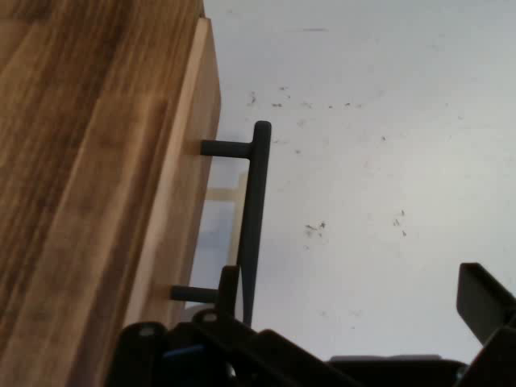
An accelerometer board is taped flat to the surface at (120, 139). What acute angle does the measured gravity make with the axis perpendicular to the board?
About 2°
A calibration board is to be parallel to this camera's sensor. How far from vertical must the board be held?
About 56°
